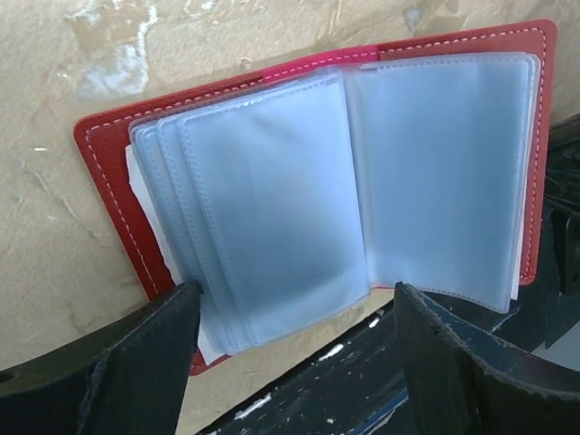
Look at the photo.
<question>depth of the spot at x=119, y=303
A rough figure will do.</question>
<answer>Its depth is about 15cm.</answer>
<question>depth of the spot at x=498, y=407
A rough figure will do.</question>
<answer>Its depth is about 6cm.</answer>
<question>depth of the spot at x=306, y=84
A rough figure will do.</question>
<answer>Its depth is about 14cm.</answer>
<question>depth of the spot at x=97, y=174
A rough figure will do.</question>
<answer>Its depth is about 13cm.</answer>
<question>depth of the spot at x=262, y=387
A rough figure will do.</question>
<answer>Its depth is about 19cm.</answer>
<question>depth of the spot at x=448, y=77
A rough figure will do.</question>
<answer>Its depth is about 14cm.</answer>
